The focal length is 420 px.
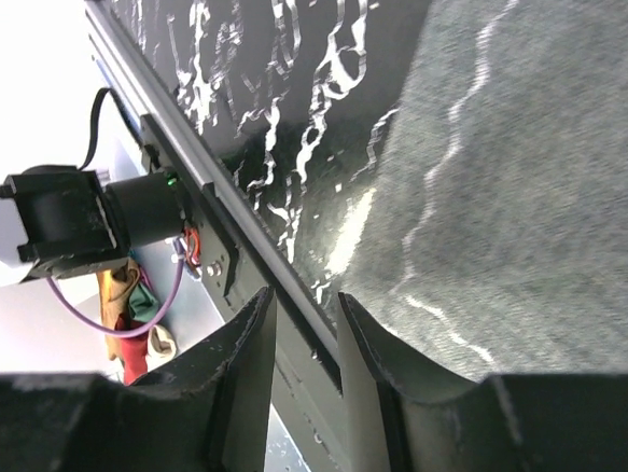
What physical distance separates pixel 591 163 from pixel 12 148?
0.70 metres

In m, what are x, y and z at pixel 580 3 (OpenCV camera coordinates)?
(0.069, -0.061, 0.111)

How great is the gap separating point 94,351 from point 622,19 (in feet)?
3.82

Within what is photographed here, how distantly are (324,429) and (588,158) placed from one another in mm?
258

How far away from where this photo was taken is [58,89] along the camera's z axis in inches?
22.48

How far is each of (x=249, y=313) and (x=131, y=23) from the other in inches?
15.46

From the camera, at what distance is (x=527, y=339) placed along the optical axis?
152 mm

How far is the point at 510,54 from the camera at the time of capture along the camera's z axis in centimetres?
12.9

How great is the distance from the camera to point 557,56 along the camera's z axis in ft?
0.39

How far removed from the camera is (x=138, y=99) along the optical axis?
452 mm

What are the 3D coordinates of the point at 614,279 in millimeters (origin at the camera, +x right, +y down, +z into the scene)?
(88, 13, 123)

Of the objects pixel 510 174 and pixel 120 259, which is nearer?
pixel 510 174

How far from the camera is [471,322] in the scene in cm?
17.2

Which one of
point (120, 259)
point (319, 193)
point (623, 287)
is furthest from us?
point (120, 259)

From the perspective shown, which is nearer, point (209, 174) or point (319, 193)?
point (319, 193)

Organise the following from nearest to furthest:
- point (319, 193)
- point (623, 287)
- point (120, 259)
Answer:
point (623, 287)
point (319, 193)
point (120, 259)

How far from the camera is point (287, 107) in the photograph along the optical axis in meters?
0.23

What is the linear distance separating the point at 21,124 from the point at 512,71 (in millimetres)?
652

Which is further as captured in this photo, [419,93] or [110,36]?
[110,36]

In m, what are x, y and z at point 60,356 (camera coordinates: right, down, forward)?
(-0.609, 0.289, 0.989)

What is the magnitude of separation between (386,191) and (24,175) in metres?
0.27

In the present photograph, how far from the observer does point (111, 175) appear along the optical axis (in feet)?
2.27

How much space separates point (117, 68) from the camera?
48.2cm
